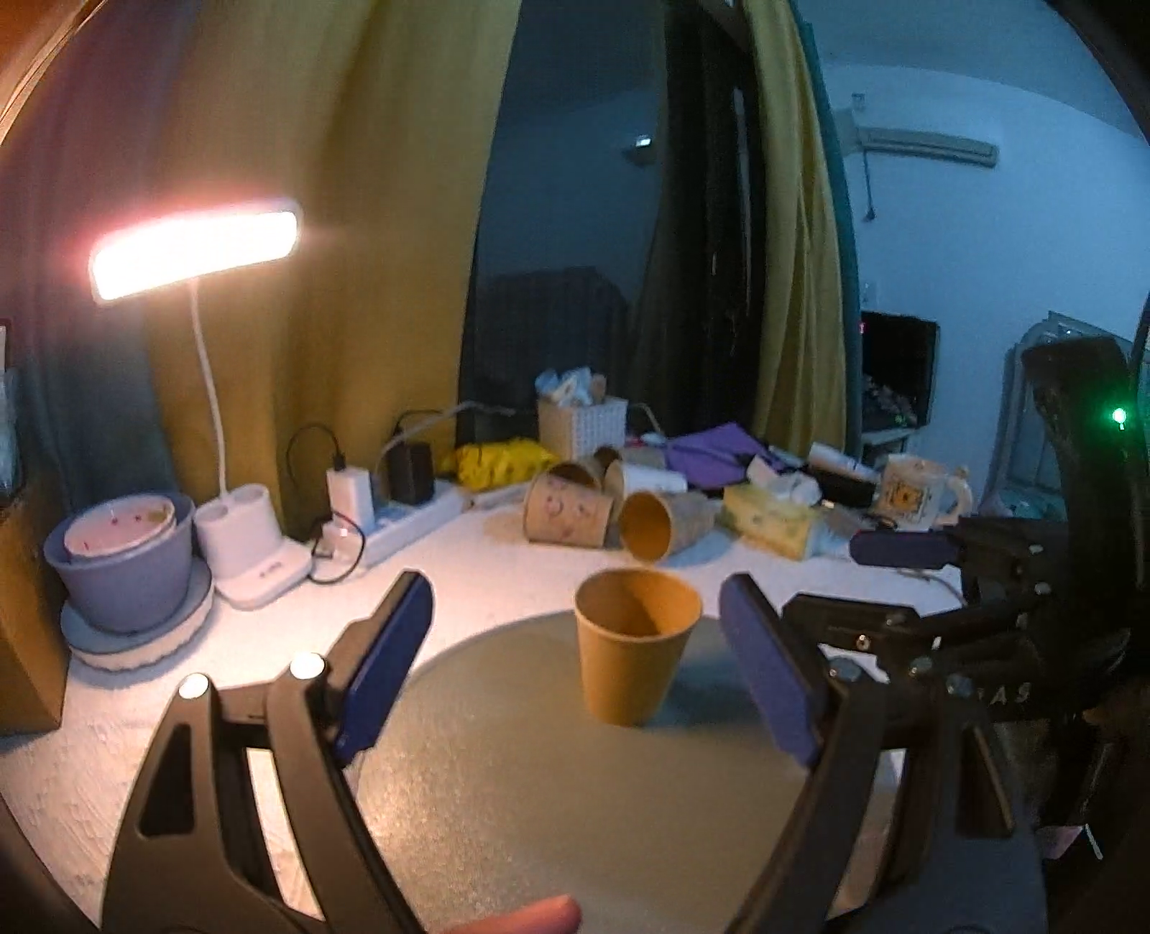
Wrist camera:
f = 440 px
**Give me the longest visible dimension of the plain brown paper cup near <656, 523>. In mm, please. Use a full sentence.**
The actual length of the plain brown paper cup near <656, 523> is close to 101 millimeters.

**gripper aperture needed for the plain brown paper cup near <656, 523>? In mm, please. Use a full sentence.**
Side to side, the width of the plain brown paper cup near <656, 523> is about 63 millimeters.

**Depth-wise, which is further back, the desk lamp or the white power strip? Use a full sentence.**
Out of the desk lamp and the white power strip, the one further from the camera is the white power strip.

